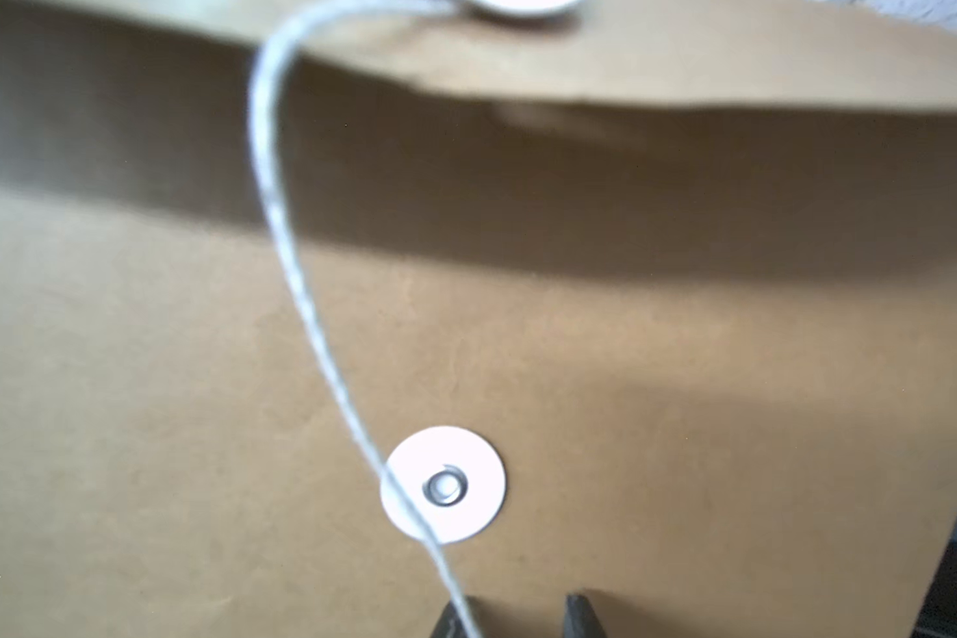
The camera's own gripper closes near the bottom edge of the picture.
L/R offset to the white disc at (446,464) from the tips?
left 1.6 cm
How far forward must the end effector still travel before its fingertips come level with the white disc at (446,464)?
0.8 cm
